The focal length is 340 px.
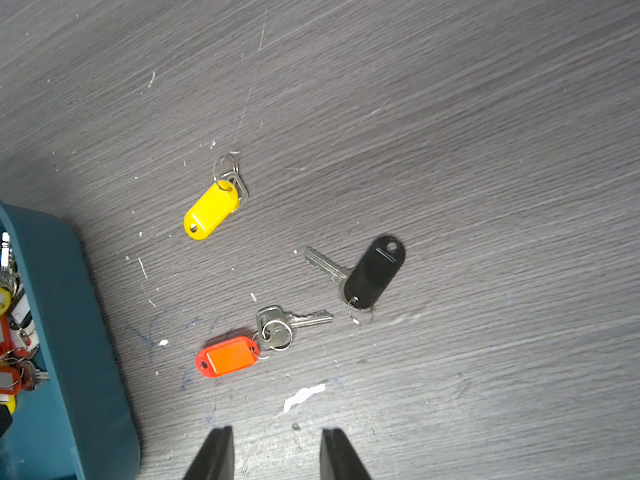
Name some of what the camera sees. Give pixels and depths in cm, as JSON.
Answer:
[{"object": "table", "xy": [549, 158], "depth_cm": 20.9}, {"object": "black-tagged key", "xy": [374, 271], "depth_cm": 22.1}]

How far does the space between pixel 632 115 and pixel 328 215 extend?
17.3 cm

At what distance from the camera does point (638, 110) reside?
0.203 metres

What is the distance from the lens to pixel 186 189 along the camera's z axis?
0.249m

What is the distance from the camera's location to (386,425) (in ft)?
0.725

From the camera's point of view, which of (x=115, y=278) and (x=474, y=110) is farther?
(x=115, y=278)

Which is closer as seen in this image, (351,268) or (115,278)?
(351,268)

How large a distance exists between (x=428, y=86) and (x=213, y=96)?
14.9 centimetres

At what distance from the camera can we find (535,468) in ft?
0.677

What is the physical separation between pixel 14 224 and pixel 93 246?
69 mm

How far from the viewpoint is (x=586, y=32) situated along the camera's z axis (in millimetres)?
208

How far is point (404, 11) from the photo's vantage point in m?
0.225

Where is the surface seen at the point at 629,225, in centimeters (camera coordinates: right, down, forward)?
(16.8, -0.7, 20.2)

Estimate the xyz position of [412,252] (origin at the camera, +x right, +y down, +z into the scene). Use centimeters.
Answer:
(5.7, 0.8, 22.0)

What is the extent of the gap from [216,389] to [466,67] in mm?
262

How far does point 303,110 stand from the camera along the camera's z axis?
23.5cm

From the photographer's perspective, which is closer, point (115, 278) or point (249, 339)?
point (249, 339)

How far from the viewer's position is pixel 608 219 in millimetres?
204
